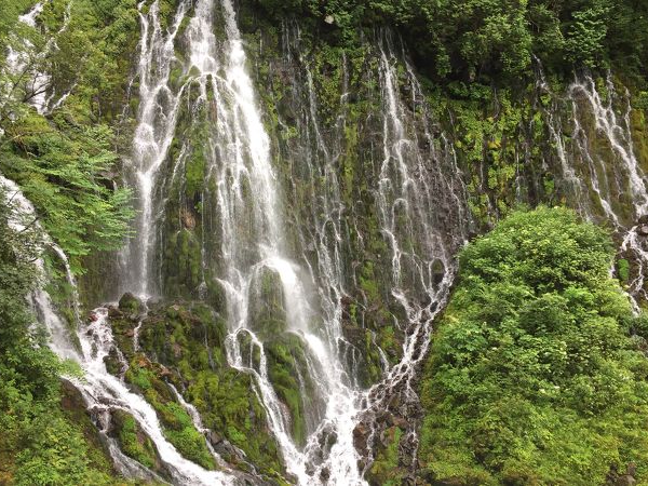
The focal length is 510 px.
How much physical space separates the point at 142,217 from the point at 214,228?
73.1 inches

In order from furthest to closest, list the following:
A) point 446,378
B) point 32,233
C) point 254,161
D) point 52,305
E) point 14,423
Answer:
1. point 254,161
2. point 446,378
3. point 52,305
4. point 32,233
5. point 14,423

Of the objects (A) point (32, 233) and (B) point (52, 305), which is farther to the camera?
(B) point (52, 305)

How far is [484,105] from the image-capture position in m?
18.9

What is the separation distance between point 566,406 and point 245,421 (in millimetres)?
7098

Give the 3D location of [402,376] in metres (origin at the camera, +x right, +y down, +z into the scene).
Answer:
(2.05, 3.49, 13.33)

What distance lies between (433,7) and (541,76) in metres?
5.50

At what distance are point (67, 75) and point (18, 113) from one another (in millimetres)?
3193

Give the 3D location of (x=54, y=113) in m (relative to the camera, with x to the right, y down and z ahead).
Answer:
(-6.68, -3.20, 12.82)

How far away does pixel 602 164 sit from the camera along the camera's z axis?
730 inches

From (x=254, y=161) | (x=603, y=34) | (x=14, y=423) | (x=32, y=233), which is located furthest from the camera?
(x=603, y=34)

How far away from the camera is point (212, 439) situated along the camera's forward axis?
10.2 m

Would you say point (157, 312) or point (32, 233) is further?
point (157, 312)

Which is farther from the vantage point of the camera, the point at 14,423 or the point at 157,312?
the point at 157,312

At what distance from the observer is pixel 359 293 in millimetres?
14638

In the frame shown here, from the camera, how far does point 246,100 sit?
15.5 m

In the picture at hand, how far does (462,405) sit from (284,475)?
426cm

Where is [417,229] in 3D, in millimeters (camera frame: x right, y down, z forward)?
(2986, -431, 16253)

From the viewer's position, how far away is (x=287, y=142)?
15723 mm

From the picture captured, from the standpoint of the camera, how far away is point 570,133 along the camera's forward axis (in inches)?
747

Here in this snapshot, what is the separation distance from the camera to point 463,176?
17790mm

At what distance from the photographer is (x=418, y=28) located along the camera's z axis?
59.5 feet

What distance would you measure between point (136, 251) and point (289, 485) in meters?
6.67
